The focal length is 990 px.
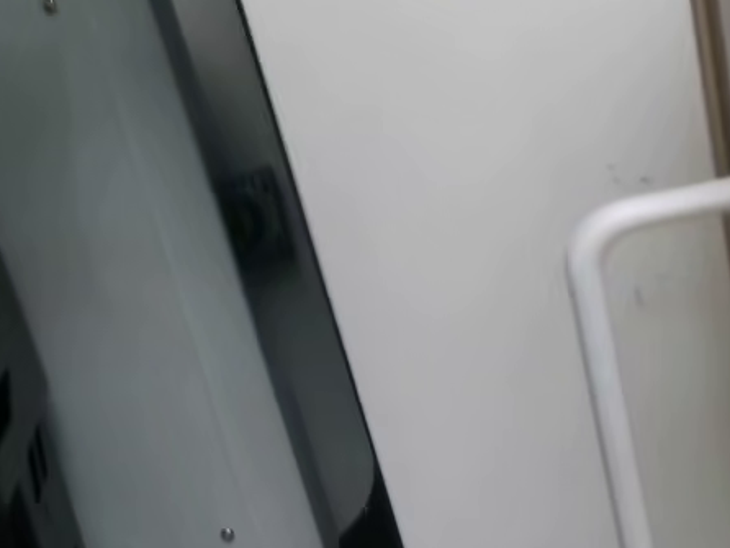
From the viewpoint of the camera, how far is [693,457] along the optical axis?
33.0cm

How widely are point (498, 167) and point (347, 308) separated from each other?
0.225 feet

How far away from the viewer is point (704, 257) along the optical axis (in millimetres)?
316

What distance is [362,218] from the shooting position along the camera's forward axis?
1.072ft

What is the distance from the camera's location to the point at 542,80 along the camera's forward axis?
12.09 inches

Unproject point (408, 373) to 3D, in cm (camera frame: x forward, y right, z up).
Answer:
(33.7, 1.5, -3.4)

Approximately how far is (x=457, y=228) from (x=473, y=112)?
3.8 centimetres

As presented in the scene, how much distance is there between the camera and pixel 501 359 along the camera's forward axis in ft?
1.086

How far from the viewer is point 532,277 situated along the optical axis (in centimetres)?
32.3

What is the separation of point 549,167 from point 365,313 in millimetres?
77

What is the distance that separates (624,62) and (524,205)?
52 mm

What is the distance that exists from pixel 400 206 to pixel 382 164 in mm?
15

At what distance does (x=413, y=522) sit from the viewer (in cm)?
34.9

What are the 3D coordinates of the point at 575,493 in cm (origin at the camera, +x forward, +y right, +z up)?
(33.8, 7.1, -7.4)

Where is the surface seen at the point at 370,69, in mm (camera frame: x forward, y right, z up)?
(314, 2, 65)

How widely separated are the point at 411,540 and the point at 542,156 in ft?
0.464

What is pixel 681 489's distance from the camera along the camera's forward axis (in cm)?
33.4

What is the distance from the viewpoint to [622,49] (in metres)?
0.301
